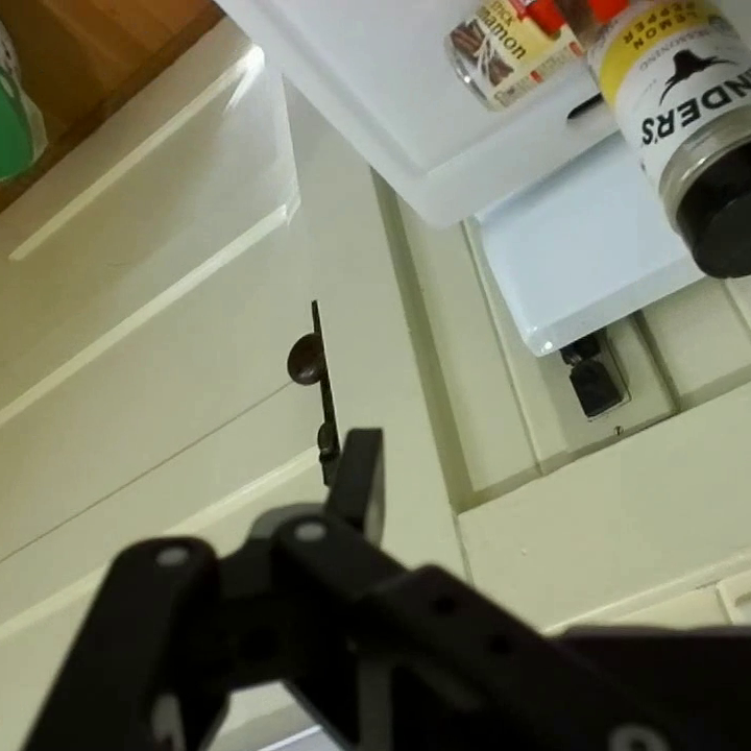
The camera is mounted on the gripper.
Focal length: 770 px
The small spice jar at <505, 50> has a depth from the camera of 35 cm.
